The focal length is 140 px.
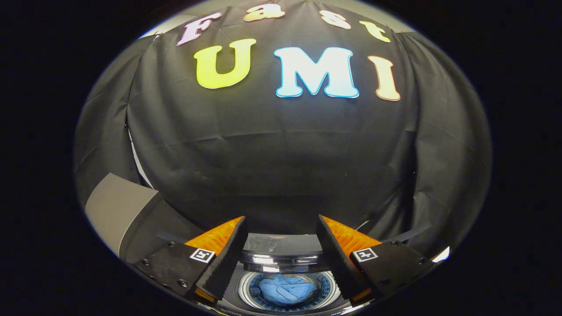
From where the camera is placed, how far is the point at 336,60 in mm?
433

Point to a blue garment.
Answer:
(284,289)

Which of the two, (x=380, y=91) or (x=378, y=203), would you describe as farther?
(x=378, y=203)

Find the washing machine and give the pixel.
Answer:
(281, 259)

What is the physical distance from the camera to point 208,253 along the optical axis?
61 mm

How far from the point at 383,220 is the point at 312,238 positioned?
2.757 ft

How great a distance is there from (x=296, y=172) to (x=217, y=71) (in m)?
0.687

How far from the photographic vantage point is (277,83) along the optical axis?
1.672 feet

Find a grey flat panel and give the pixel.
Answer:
[116,208]

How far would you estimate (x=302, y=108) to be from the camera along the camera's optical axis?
55.1cm

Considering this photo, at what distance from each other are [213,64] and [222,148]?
0.491 m

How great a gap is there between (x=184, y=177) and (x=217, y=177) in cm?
21.7

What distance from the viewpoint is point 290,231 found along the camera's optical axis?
86.7cm

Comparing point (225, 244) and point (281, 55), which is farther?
point (281, 55)

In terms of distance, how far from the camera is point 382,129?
0.563 metres

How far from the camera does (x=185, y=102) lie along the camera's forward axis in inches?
19.80

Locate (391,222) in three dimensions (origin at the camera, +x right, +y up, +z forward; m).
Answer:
(0.742, -0.502, 0.669)

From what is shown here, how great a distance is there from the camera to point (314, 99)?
1.737 feet

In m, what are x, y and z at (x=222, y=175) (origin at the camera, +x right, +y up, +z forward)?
(-0.321, -0.093, 0.677)

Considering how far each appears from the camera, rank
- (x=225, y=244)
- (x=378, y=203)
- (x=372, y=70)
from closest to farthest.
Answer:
1. (x=225, y=244)
2. (x=372, y=70)
3. (x=378, y=203)
